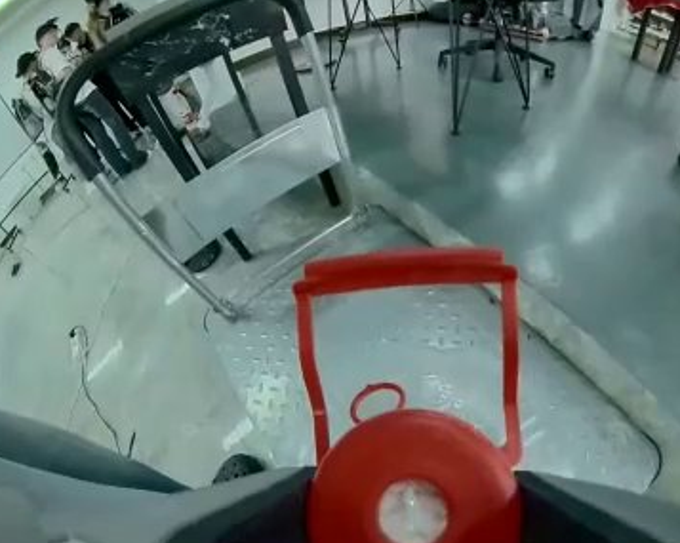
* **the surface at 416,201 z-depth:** 68 cm
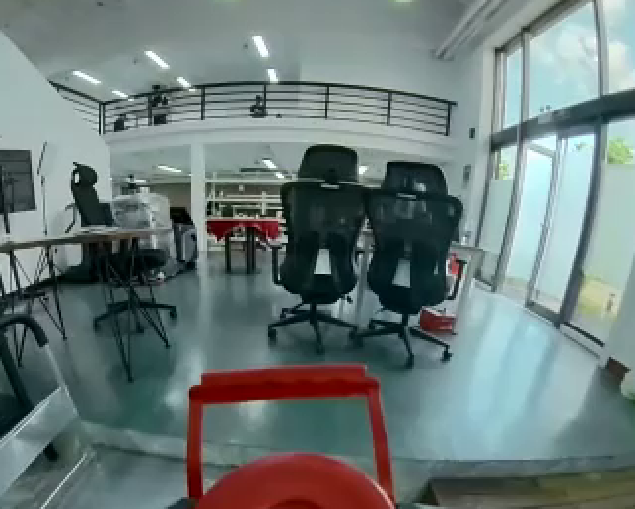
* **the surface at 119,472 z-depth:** 78 cm
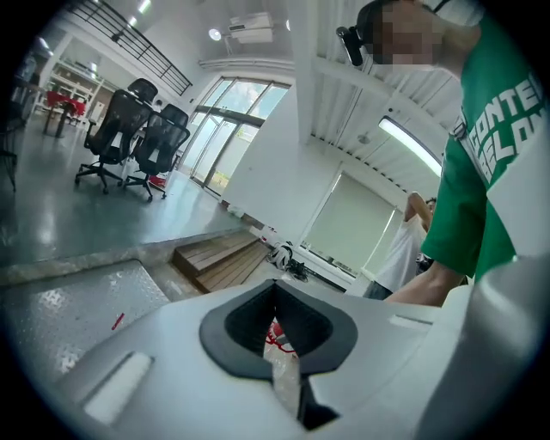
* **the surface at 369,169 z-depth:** 253 cm
